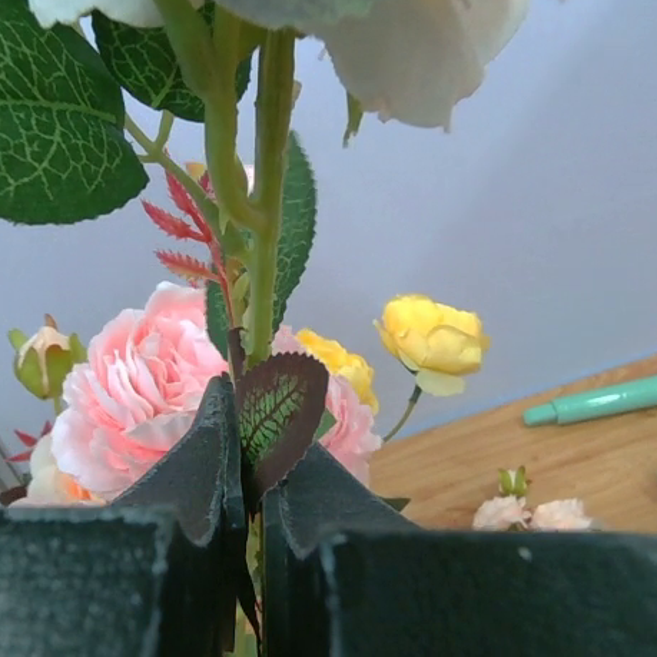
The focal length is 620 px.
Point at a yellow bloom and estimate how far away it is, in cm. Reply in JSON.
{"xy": [432, 334], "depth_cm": 29.8}
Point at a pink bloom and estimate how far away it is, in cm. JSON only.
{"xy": [500, 514], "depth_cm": 60.7}
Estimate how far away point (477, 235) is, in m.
0.685
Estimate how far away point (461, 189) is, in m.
0.656
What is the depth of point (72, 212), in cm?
10.5
